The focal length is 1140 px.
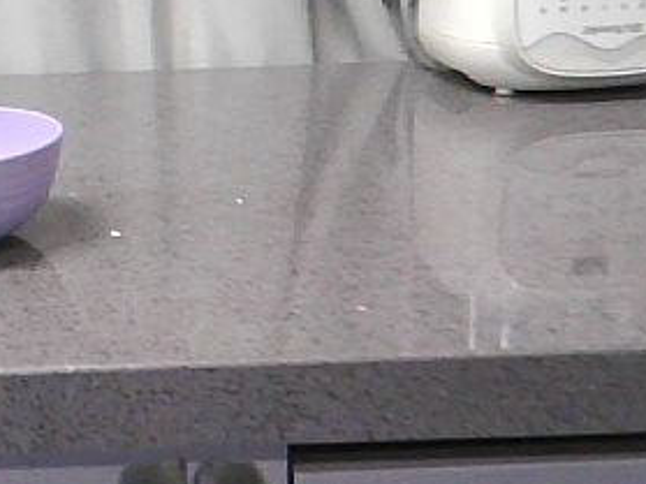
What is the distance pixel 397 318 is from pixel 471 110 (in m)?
0.413

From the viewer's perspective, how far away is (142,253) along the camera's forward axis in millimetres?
593

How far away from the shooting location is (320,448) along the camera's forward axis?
1.633 ft

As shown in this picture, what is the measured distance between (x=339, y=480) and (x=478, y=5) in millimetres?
504

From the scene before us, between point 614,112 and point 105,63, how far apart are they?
45.6 centimetres

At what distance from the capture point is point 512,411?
49.3cm

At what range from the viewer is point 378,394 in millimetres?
482

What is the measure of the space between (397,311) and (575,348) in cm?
7.8

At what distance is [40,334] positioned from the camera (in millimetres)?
495

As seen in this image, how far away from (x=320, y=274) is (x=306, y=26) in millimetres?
531

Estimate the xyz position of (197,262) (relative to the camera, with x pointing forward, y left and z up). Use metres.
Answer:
(0.582, 0.064, -0.011)

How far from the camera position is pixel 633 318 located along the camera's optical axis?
51.8cm

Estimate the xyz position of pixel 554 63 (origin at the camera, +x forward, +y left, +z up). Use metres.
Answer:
(0.890, -0.171, 0.133)

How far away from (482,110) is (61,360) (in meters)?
0.503

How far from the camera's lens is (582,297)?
1.763ft

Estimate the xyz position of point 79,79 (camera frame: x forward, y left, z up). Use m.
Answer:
(1.020, 0.218, 0.146)

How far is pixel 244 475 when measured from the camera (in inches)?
4.19

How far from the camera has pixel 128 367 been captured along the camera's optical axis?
468 mm
